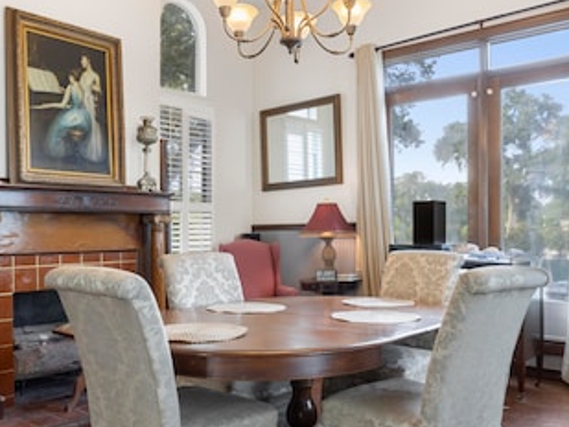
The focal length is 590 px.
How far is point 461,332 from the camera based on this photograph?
67.6 inches

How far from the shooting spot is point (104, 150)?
394cm

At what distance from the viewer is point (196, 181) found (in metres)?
5.41

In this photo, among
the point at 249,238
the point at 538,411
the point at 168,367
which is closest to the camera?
the point at 168,367

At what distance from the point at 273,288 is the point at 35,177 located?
6.86 feet

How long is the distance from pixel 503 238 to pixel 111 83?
118 inches

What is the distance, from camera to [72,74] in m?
3.80

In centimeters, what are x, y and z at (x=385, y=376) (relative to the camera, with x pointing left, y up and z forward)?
(-46, -75, 267)

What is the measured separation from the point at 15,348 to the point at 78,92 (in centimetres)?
167

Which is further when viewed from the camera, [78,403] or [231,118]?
[231,118]

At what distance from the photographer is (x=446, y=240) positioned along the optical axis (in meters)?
4.50

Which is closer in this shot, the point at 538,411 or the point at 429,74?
the point at 538,411

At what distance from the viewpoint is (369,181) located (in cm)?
481

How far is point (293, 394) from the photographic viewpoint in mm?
2439

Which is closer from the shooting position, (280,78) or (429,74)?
(429,74)

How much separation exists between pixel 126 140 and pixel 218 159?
1535 mm

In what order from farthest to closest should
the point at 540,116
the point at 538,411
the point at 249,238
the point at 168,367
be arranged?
the point at 249,238 > the point at 540,116 > the point at 538,411 > the point at 168,367

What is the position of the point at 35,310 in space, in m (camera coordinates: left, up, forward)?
(1.67, -0.65, 3.85)

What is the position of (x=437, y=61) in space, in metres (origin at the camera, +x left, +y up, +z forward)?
(-1.20, 1.19, 4.71)

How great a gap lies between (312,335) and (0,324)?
84.3 inches

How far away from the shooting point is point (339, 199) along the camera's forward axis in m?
5.18

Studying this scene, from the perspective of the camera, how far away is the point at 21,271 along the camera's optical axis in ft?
11.3

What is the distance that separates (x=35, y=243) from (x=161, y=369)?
2.22 meters
